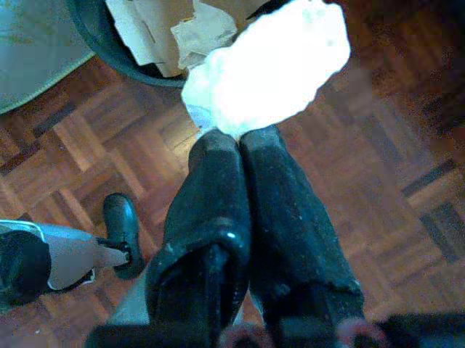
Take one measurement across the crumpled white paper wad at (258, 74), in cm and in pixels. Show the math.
Actual size ~ 5.5 cm
Edges: (188, 112), (345, 29)
Size in the image = sqrt((345 - 188)**2 + (112 - 29)**2) = 178 px
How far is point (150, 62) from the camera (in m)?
0.508
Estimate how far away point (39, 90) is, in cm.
64.0
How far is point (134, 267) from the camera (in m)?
0.664
